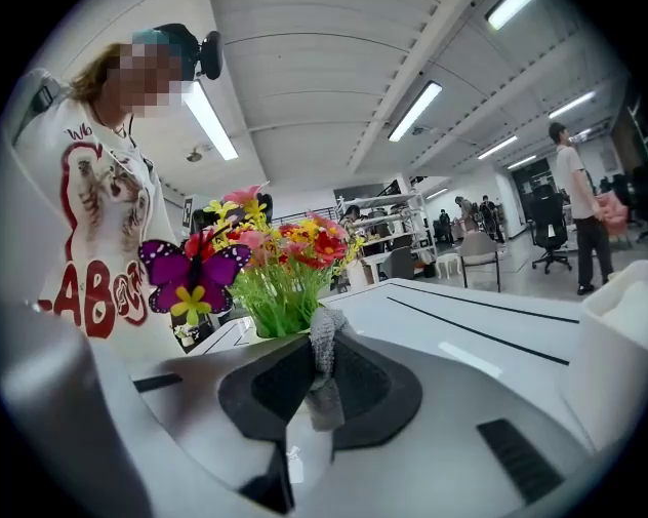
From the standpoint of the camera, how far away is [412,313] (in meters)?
0.254

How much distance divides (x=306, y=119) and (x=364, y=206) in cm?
222.2

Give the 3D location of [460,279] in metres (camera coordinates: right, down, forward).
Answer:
(2.388, 0.366, 2.166)

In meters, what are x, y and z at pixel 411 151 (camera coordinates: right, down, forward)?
(2.128, -2.617, 2.998)

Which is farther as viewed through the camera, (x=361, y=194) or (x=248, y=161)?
(x=361, y=194)

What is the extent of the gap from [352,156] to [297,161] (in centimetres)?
121.2

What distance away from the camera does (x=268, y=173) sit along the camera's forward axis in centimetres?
293.6

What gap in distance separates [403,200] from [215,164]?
4082 mm

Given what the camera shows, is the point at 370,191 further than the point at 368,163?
Yes

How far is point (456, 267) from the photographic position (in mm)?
2464

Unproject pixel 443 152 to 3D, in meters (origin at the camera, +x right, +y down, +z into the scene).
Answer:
(3.002, -2.680, 2.827)

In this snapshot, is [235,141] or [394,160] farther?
[394,160]

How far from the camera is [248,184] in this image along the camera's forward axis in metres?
3.067

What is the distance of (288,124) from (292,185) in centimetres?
180.4

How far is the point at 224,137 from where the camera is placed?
4.408ft

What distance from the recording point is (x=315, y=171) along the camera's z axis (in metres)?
3.355

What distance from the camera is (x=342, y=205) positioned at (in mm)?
2947

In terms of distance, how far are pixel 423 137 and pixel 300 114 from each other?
268.0cm

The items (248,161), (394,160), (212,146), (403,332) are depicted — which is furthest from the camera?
(394,160)

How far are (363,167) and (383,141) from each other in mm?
998

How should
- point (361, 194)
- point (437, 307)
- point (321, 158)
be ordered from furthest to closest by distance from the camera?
point (361, 194) → point (321, 158) → point (437, 307)

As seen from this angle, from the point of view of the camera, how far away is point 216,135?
4.166 feet

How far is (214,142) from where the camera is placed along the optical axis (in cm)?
134.0
